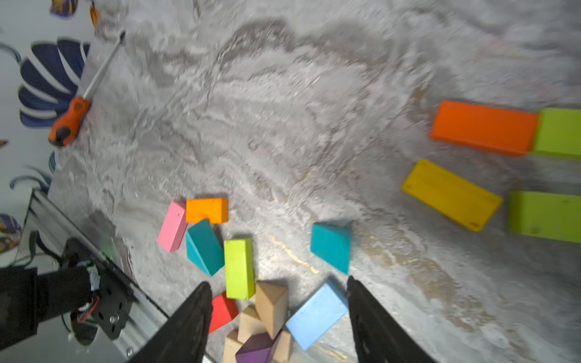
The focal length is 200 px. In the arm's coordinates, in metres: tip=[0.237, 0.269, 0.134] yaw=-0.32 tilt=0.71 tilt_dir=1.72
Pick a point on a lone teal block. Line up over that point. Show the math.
Lone teal block: at (330, 246)
Spot straight below the gripper: (324, 252)
Offset right in the picture ≈ 0.008 m
Offset up in the picture ≈ 0.006 m
Picture right, in the arm's axes = (cos(yaw), sin(yaw)) = (cos(-0.32), sin(-0.32)) = (0.949, -0.315)
Picture up, in the arm's axes = (-sin(yaw), cos(yaw)) = (0.315, 0.949)
Move = offset right × picture right + offset up × picture up = 0.008 × (0.949, -0.315) + 0.006 × (0.315, 0.949) = (0.009, 0.003) m
Goal = tip + move = (0.237, 0.269) + (0.009, 0.003) = (0.246, 0.272) m
Length of the move = √(0.009² + 0.003²) = 0.009 m
Lined up before the move (within 0.02 m)? 0.009 < 0.02, so yes
